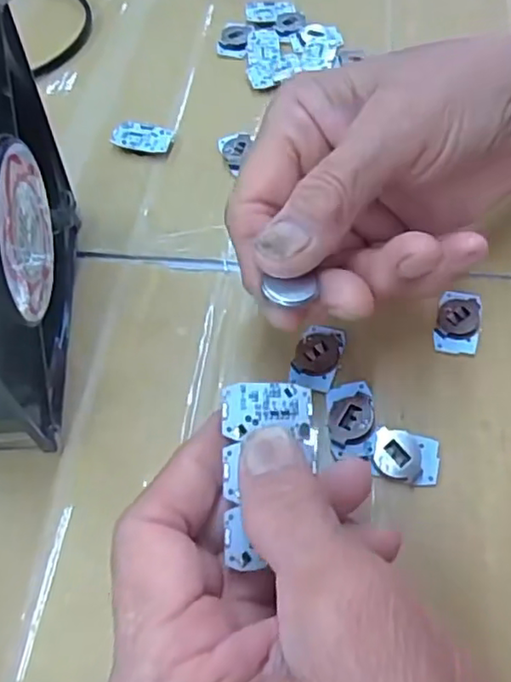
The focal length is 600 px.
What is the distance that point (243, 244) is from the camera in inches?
8.13

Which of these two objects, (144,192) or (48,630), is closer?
(48,630)

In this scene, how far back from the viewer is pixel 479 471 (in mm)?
221

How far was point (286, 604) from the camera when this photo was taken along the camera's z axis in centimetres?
13.8

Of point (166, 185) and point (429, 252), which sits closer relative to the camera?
point (429, 252)

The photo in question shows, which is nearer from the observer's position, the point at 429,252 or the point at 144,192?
the point at 429,252

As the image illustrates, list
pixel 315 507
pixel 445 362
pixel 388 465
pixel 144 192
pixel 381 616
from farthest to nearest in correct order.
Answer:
pixel 144 192
pixel 445 362
pixel 388 465
pixel 315 507
pixel 381 616

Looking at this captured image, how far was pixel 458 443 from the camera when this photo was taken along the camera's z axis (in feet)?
0.745

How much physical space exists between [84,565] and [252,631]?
0.310ft

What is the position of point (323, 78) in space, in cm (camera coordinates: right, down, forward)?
(2.4, -9.1, 20.2)

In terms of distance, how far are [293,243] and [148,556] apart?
0.327 feet

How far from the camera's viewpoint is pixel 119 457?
0.238 meters

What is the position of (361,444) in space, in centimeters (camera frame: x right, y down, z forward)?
(4.0, 3.8, 22.3)

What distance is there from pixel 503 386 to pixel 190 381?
12.6cm

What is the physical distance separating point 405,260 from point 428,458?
0.254 feet

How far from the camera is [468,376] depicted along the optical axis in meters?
0.238

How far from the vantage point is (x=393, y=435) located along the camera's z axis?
0.225 m

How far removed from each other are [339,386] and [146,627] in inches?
4.75

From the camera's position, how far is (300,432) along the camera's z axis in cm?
19.3

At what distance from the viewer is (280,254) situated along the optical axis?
0.622 feet

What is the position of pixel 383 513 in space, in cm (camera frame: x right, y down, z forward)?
(4.6, 6.2, 21.8)

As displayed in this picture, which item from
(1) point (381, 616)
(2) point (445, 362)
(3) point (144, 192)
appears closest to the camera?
(1) point (381, 616)

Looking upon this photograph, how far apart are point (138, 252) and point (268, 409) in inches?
4.87
